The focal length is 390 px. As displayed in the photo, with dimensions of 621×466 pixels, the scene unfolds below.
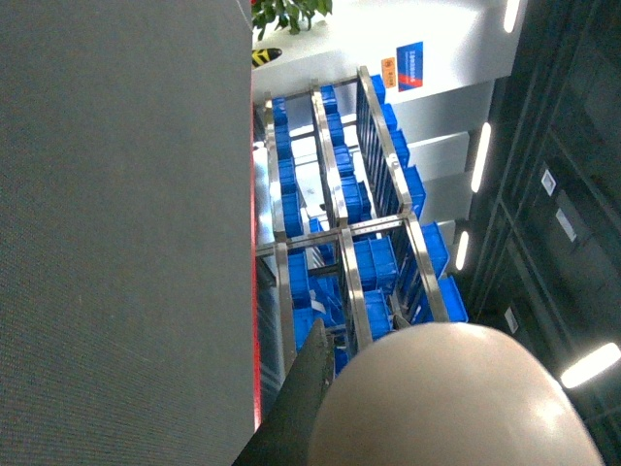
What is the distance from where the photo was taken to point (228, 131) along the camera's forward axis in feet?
2.543

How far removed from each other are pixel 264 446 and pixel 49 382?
236mm

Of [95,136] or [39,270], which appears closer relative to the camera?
[39,270]

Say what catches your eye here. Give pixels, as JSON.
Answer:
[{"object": "shelf", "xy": [340, 234]}]

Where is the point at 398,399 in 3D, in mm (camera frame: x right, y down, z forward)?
(15, 30, 73)

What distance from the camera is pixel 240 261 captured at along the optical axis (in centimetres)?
68.4

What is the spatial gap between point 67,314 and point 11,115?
136 millimetres

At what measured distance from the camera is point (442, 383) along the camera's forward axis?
7.3 centimetres

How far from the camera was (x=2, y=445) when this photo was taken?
208 mm

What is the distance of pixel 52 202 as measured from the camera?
0.896 ft

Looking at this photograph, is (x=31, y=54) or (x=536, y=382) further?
(x=31, y=54)

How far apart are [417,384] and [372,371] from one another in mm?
10

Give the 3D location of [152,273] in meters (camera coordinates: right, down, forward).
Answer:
(-0.165, 0.032, 0.386)

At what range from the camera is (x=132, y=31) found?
45.0cm

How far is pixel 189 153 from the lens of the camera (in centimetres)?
55.3

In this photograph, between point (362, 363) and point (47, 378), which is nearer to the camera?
point (362, 363)

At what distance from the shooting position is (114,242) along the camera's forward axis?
1.097 feet
